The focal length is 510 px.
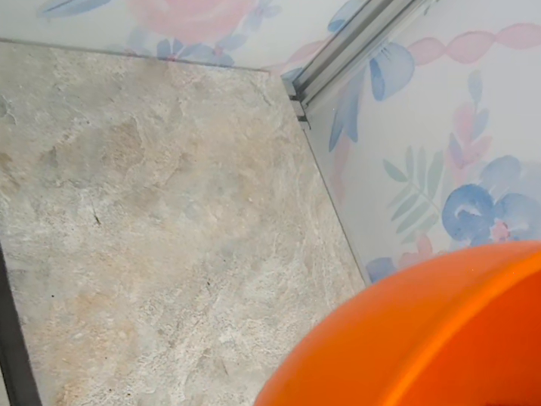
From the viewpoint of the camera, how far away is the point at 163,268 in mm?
437

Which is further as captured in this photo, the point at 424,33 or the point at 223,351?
the point at 424,33

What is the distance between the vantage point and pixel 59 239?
1.276ft

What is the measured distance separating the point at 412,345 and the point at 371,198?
0.636 m

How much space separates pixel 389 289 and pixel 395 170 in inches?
23.58

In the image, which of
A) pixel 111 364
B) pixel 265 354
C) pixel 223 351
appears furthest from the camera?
pixel 265 354

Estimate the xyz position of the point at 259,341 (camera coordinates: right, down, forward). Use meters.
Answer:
(-0.012, 0.125, 0.467)

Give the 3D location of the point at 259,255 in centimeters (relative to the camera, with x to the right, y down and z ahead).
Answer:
(-1.3, 5.4, 51.7)

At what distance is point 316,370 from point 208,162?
0.463 meters

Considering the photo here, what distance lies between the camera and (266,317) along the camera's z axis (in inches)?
19.11

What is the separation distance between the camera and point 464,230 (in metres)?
0.606

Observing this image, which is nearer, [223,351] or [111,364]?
[111,364]

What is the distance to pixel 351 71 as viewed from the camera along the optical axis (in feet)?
2.316

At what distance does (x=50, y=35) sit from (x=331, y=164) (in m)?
0.394

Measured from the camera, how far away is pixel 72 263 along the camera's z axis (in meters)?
0.387

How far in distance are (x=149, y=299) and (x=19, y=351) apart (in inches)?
5.77

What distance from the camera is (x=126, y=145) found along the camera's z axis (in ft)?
1.554

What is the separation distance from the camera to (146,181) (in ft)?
1.540

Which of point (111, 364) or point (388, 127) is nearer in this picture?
point (111, 364)

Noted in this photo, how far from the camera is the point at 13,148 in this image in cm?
40.1

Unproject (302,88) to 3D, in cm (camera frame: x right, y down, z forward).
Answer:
(4.1, -14.0, 73.0)

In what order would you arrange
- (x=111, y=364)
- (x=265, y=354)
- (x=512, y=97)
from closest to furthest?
(x=111, y=364), (x=265, y=354), (x=512, y=97)

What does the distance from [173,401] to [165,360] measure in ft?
0.104
